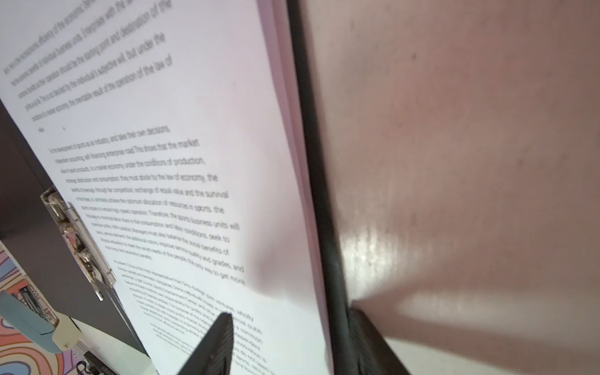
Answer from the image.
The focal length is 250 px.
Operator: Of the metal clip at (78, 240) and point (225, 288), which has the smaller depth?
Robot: point (225, 288)
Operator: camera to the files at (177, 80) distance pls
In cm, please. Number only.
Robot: 7.5
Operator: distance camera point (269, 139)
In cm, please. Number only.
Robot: 7.2
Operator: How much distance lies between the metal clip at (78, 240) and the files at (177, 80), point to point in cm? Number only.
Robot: 19.1
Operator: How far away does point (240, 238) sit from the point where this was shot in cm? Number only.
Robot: 9.8
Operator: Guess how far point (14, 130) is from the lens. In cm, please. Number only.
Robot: 16.9
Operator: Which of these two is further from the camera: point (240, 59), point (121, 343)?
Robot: point (121, 343)
